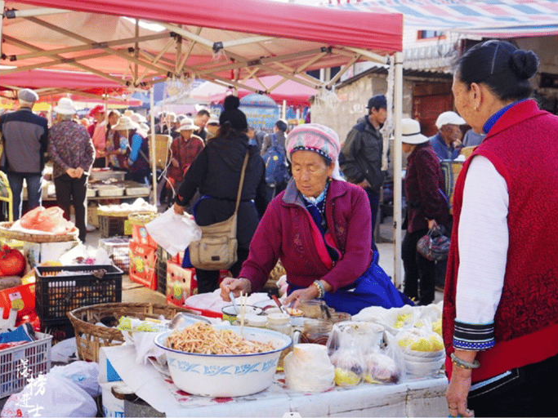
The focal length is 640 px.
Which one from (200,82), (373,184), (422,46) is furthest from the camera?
(200,82)

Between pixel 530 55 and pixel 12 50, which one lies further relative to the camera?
pixel 12 50

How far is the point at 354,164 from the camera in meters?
7.18

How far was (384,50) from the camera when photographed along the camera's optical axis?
4.86m

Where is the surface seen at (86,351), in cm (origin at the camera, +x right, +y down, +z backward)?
(-111, 82, -370)

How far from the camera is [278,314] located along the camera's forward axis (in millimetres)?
2584

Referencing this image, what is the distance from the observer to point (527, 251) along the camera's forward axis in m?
1.80

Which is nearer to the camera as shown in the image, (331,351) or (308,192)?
(331,351)

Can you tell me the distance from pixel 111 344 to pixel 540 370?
2392 millimetres

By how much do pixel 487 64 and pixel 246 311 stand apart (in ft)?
4.66

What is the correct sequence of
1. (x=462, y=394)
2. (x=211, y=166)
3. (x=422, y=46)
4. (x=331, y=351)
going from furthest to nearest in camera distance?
(x=422, y=46) → (x=211, y=166) → (x=331, y=351) → (x=462, y=394)

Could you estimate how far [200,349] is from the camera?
208 cm

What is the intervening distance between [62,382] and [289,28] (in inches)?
105

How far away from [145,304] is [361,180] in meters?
3.64

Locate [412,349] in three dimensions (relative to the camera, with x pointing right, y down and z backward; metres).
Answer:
(0.50, 0.53, -2.40)

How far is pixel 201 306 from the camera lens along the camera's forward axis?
4.29 m

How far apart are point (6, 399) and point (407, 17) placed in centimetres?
681

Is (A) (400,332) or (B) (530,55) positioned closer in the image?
(B) (530,55)

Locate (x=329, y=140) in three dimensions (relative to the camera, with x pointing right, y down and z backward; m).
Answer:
(0.26, -0.35, -3.26)

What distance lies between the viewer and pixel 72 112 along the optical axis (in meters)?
8.95

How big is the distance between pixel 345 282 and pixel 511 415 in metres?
1.35

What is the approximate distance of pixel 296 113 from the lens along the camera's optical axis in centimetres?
2270

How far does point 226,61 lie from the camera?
7.72 meters
